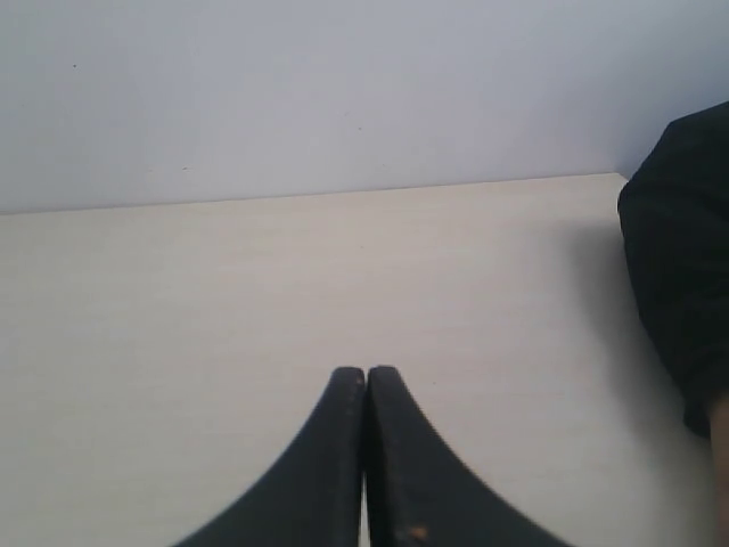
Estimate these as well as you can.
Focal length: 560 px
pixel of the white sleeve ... Not in view
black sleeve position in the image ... (680,274)
